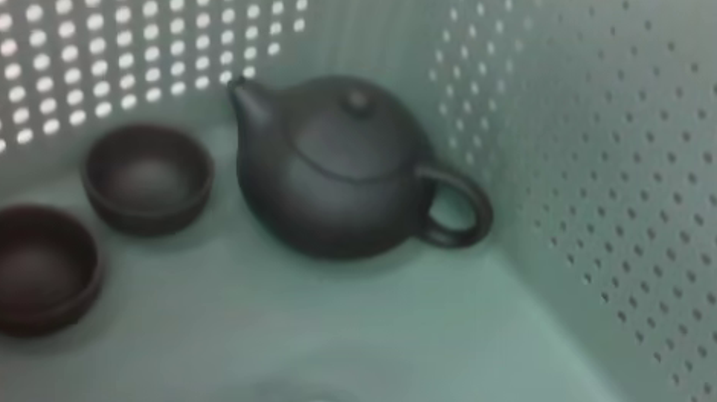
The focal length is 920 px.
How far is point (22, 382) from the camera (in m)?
0.322
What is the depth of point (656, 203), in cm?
32.0
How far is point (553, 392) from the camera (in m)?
0.373
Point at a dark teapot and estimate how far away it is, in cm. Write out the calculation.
Position in the image: (339, 174)
Opposite edges: (358, 79), (364, 257)
Apparent span = √((364 - 358)² + (257 - 79)²) = 178 px
True span ≈ 7.3 cm
Distance from the camera = focal length · true span / apparent span = 920 · 7.3 / 178 = 37.7 cm
